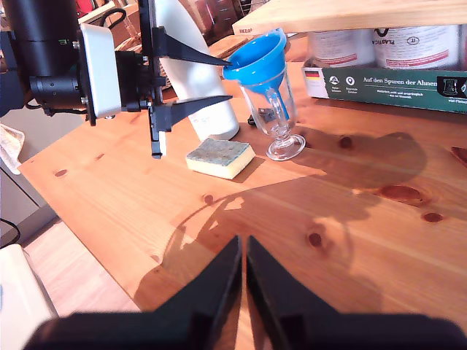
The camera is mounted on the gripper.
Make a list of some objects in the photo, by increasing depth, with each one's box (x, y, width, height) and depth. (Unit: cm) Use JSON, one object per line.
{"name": "wooden board", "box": [20, 62, 447, 287], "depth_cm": 31.9}
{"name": "blue funnel", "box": [223, 28, 64, 67], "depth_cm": 35.0}
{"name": "green cardboard box", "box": [302, 63, 165, 51], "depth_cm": 37.5}
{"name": "clear glass cup", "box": [240, 66, 66, 95], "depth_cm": 39.1}
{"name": "yellow sponge", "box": [186, 139, 69, 40], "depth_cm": 44.6}
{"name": "white cloth", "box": [0, 124, 25, 51], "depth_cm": 172.0}

